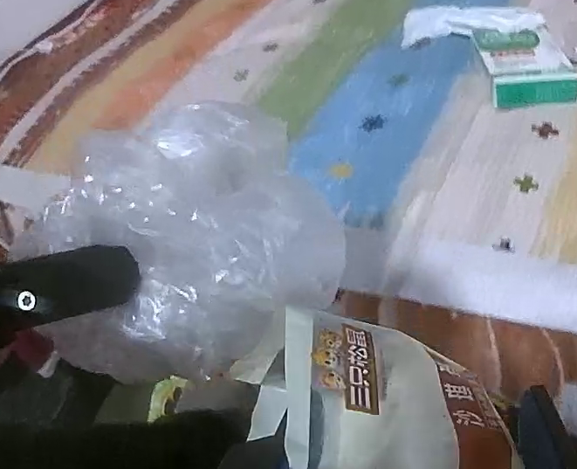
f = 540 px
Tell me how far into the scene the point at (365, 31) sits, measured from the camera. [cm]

55.7 cm

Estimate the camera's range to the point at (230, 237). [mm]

160 mm

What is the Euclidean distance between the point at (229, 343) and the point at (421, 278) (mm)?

193 mm

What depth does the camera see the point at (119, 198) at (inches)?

6.3 in

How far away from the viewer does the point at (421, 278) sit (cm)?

32.4 cm

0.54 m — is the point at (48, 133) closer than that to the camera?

no

